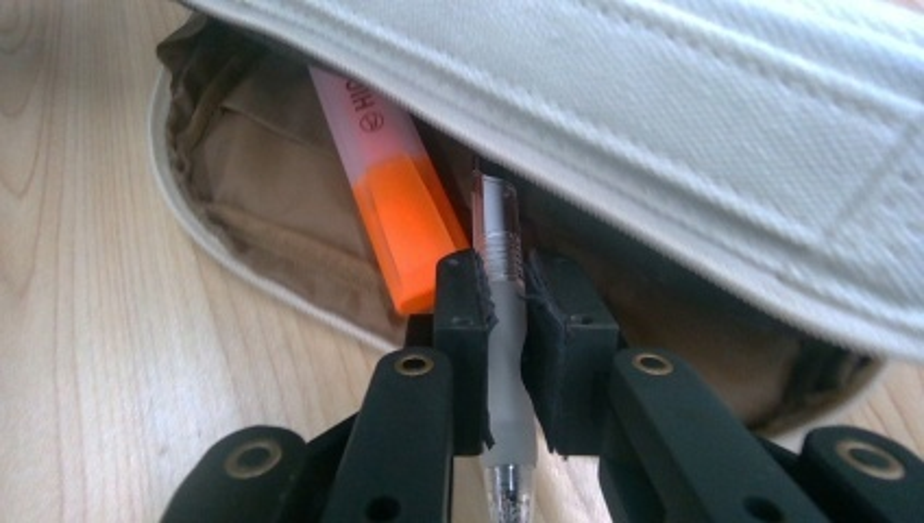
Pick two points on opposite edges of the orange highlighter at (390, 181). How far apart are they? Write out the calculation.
True size ≈ 2.2 cm
Edges: (354, 195), (432, 167)
Size in pixels = √((432 − 354)² + (195 − 167)²) = 83 px
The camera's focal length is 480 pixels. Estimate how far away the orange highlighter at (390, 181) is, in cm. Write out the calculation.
Depth = focal length × true size ÷ size in pixels = 480 × 2.2 ÷ 83 = 12.7 cm
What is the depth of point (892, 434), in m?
0.120
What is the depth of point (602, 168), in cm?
8.0
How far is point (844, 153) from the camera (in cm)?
6.4
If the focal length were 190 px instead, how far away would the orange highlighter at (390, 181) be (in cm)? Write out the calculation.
Depth = focal length × true size ÷ size in pixels = 190 × 2.2 ÷ 83 = 5.0 cm
